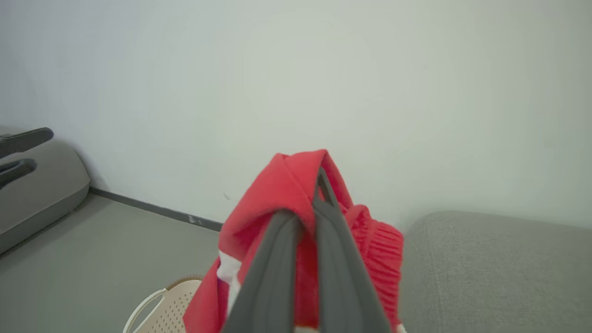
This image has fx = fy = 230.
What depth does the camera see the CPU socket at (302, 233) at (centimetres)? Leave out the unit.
No CPU socket in this image

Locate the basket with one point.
(176, 305)

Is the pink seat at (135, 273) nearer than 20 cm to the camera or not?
Can't see any pink seat

